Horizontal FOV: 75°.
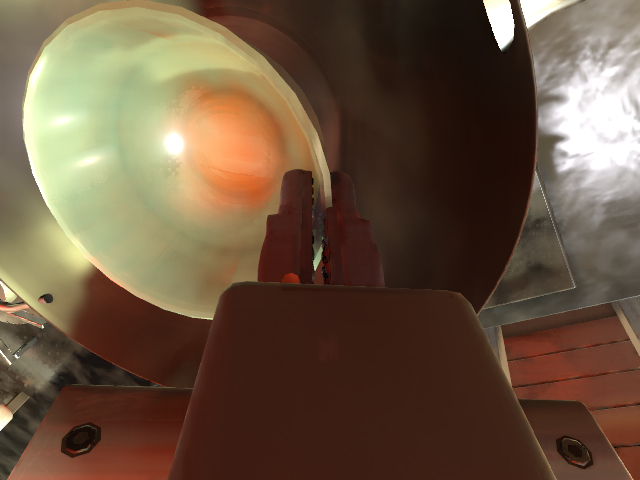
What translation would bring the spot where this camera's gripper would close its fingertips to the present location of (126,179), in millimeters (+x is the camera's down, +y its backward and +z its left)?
(-8, -26, 89)

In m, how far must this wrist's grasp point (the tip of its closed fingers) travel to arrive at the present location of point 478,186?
0.078

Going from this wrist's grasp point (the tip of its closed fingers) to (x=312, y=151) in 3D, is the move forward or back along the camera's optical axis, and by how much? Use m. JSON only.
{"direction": "back", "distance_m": 0.038}

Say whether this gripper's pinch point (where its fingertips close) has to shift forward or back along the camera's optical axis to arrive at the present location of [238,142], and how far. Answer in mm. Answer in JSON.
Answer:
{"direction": "forward", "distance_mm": 27}

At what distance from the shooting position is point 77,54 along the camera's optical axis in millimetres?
142

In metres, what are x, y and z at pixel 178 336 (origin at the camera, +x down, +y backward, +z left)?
(0.070, -0.302, 0.103)

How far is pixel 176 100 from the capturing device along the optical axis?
18.6 centimetres

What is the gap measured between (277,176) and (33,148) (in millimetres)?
97

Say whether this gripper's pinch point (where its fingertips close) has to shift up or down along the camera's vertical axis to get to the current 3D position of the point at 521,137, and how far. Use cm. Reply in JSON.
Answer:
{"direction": "up", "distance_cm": 1.8}

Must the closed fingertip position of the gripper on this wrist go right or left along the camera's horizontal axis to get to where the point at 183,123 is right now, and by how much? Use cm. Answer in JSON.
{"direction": "left", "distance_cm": 6.3}

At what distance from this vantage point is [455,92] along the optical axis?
185 millimetres

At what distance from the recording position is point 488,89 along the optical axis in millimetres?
165

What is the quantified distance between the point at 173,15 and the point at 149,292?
0.112 metres

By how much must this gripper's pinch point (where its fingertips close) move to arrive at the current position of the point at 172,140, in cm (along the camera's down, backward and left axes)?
(-2.7, -3.0, 6.9)

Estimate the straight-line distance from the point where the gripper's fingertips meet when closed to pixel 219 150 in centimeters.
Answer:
6.0

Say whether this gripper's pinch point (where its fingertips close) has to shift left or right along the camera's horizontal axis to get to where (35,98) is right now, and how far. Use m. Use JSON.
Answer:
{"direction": "left", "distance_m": 0.098}

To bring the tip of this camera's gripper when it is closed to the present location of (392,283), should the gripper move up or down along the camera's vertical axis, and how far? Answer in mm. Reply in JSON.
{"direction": "down", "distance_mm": 46}

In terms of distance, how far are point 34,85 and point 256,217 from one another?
0.325 feet

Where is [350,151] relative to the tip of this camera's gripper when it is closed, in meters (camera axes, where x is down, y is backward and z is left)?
(-0.035, -0.090, -0.020)

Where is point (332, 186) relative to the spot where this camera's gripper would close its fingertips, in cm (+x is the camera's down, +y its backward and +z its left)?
(0.1, 1.6, -0.6)
